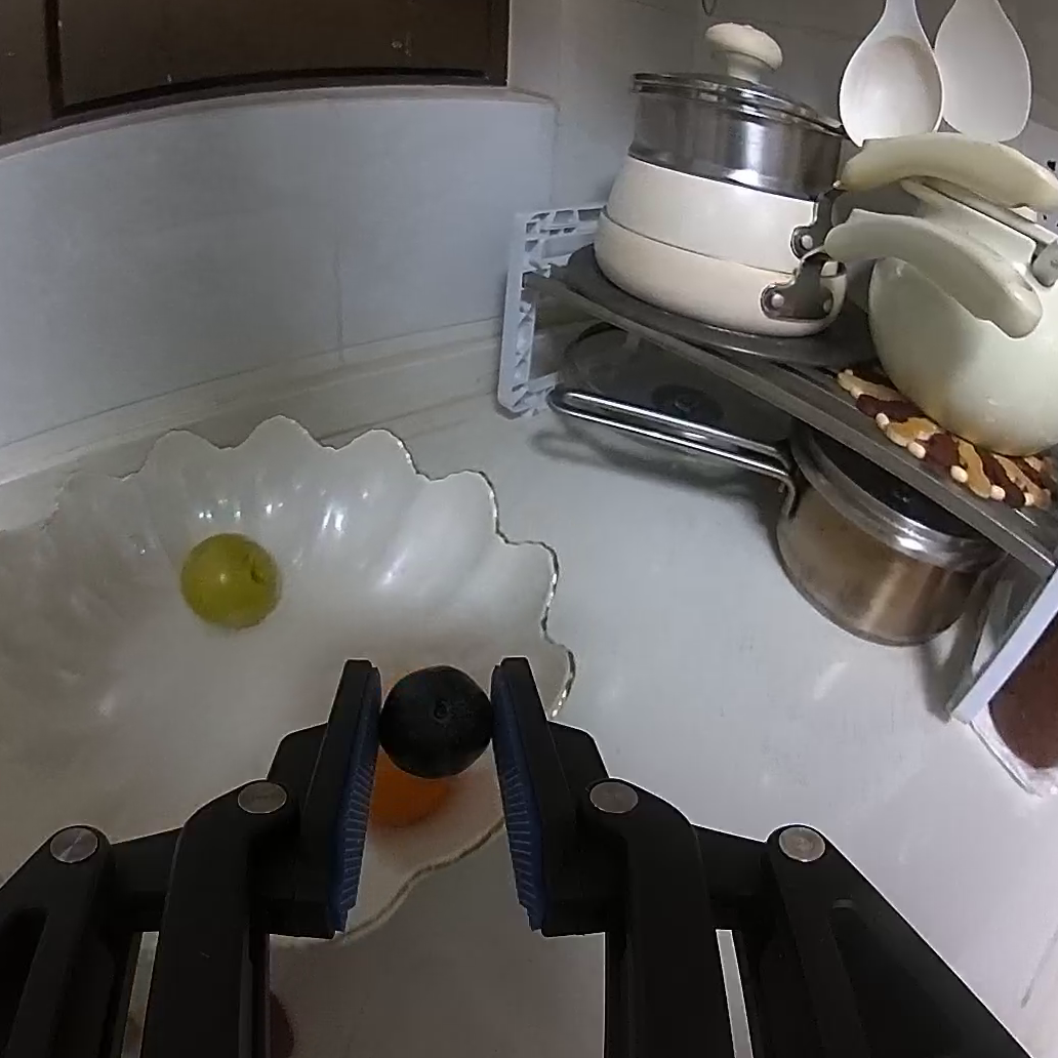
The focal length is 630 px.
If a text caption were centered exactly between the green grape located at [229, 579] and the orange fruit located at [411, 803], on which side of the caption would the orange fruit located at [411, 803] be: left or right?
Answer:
right
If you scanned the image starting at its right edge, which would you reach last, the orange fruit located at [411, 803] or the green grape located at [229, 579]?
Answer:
the green grape
